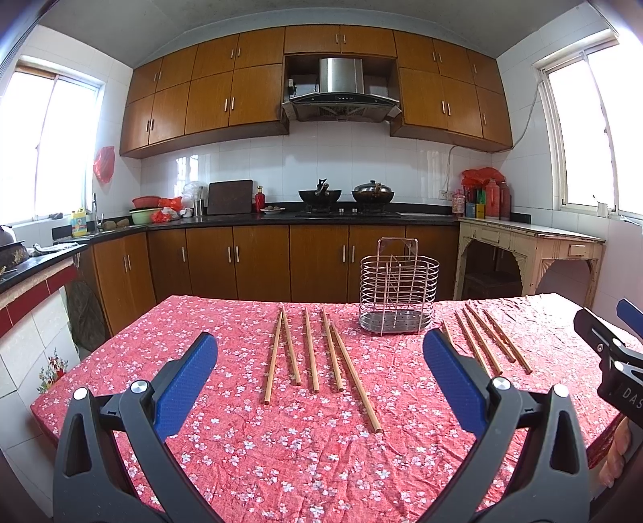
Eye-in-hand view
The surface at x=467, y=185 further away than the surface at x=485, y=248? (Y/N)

Y.

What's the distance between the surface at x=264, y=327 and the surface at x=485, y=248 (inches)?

Looks like 66.6 in.

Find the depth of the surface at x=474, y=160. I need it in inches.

75.9 in or so.

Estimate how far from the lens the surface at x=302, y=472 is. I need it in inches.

It's about 6.6 in away.

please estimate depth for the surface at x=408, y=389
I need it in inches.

It's about 11.2 in away.

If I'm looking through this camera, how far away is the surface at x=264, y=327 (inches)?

18.2 in or so.

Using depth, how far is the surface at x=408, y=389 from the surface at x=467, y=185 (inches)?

My estimate is 85.7 in.

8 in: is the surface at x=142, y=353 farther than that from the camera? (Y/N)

Y.

